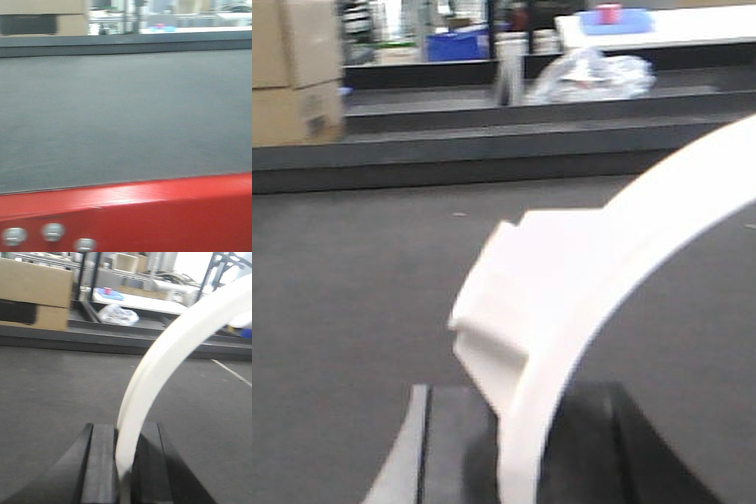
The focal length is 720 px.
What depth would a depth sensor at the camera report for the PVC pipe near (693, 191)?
About 10.3 cm.
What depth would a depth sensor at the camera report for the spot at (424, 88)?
About 167.3 cm.
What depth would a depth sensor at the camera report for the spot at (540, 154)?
About 107.6 cm.
